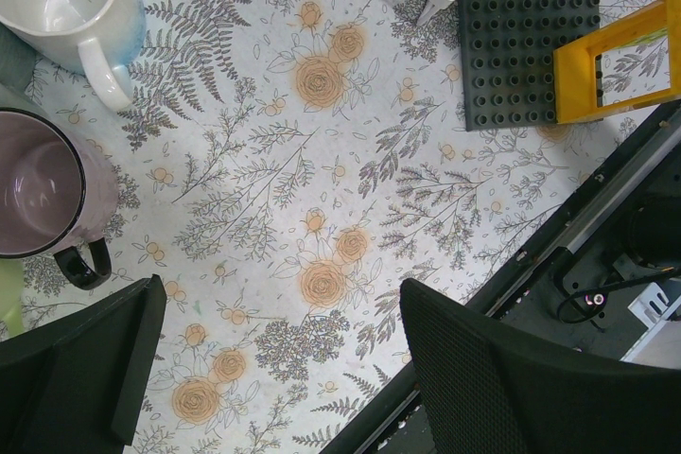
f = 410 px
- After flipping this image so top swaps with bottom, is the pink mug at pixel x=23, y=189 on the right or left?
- Left.
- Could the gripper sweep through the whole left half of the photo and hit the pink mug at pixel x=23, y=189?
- Yes.
